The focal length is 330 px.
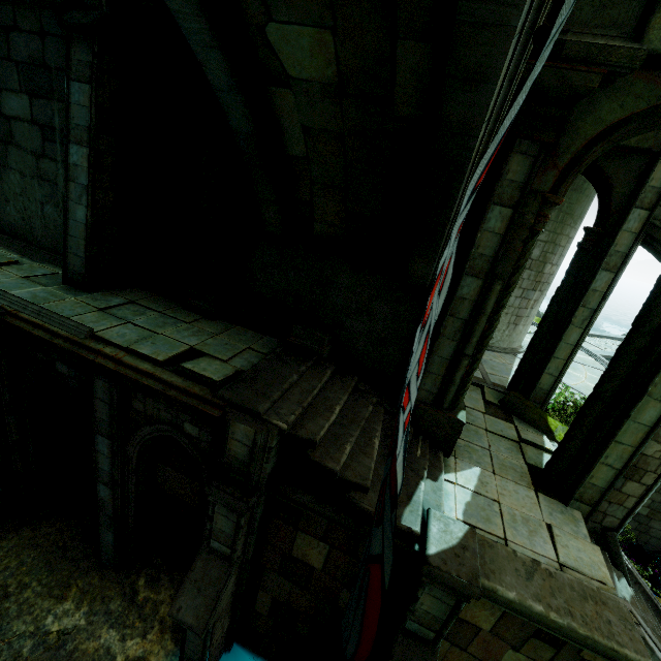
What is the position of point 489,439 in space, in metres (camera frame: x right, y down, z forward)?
(3.82, 2.62, 7.96)

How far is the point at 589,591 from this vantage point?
486 centimetres

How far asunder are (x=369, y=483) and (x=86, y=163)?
27.5ft

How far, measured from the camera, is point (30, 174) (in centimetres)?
852

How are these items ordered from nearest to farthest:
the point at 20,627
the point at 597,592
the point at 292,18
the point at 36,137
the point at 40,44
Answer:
the point at 292,18 → the point at 597,592 → the point at 20,627 → the point at 40,44 → the point at 36,137

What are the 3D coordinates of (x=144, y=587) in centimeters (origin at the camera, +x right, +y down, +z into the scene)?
(-422, 580, 747)

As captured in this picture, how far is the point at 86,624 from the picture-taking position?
22.0 feet

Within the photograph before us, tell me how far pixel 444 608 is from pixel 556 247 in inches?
521

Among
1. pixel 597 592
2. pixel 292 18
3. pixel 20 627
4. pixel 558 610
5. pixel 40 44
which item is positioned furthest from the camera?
pixel 40 44

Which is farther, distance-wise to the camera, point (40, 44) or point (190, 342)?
point (40, 44)

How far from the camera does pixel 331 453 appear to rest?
5.20 meters

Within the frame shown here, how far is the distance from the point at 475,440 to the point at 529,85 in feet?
25.9

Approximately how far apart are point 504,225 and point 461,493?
4.81 m

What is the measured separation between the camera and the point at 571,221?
12773mm

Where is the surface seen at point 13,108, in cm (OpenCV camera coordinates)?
(-774, -542, 809)

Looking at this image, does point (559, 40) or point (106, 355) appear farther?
point (106, 355)

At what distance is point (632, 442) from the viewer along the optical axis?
5.79 metres

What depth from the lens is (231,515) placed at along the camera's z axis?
5.34 metres

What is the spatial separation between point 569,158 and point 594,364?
49.1 feet

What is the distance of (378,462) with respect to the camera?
5.71 m

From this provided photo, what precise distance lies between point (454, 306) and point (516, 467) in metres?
4.01

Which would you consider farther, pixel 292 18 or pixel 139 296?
pixel 139 296

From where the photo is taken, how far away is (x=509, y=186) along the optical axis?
5.29 meters
